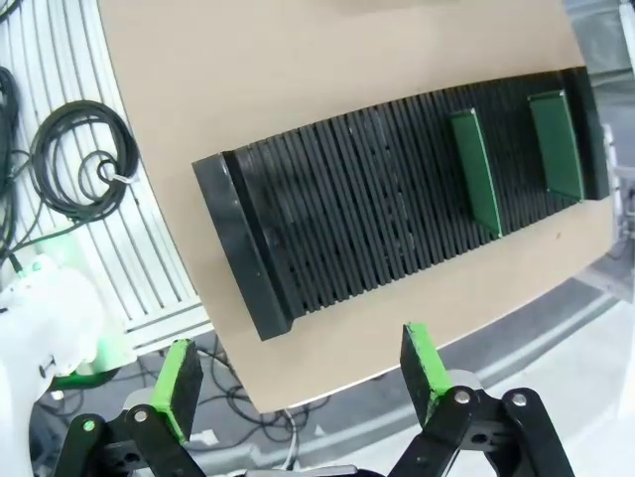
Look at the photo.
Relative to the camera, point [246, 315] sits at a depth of 374 mm.
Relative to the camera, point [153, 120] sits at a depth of 317 mm.
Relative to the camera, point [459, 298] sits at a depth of 412 mm.
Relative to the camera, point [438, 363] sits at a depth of 110 mm.
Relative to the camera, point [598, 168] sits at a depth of 360 mm.
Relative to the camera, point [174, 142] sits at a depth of 325 mm.
